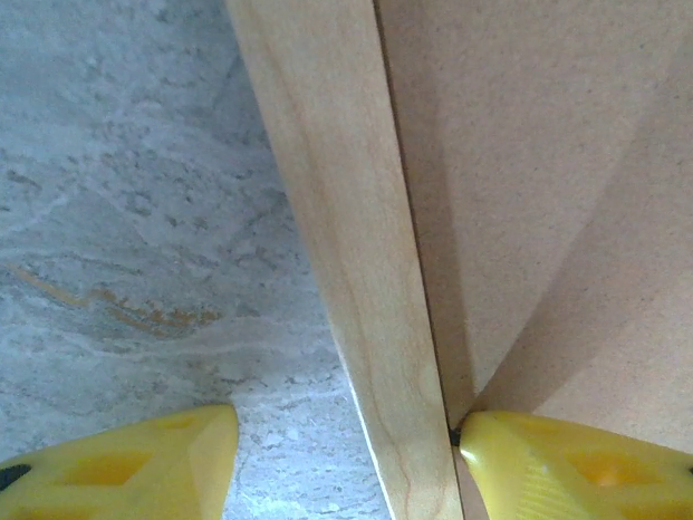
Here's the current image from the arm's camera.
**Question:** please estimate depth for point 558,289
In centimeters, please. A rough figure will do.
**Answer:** 8 centimeters.

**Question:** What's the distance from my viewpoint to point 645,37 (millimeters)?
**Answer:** 63 millimeters.

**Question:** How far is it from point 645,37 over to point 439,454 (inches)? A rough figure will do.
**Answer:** 3 inches.

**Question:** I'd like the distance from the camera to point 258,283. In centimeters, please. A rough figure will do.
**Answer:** 8 centimeters.

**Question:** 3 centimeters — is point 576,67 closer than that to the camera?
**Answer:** No.

